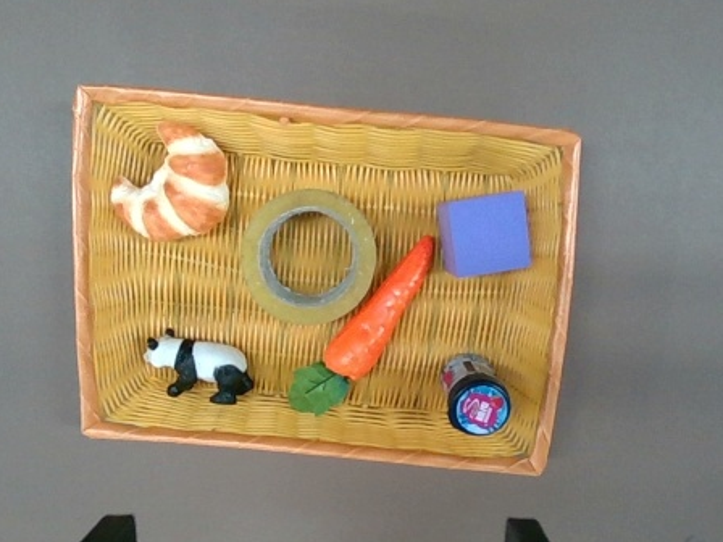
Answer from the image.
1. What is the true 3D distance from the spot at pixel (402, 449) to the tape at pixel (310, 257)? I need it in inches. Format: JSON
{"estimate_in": 7.4}
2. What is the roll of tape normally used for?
Sticking or sealing things
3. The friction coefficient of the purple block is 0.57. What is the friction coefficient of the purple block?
0.57
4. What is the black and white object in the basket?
It is a small toy panda.
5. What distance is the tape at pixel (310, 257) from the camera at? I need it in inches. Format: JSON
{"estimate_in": 22.2}
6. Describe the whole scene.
A rectangular woven basket sits on a plain grey surface, seen from above. Several objects are spread out inside it, including a croissant, a roll of tape, a carrot, a purple block, a panda figure and a small container with a dark-rimmed lid. The tips of two dark gripper fingers show at the bottom edge.
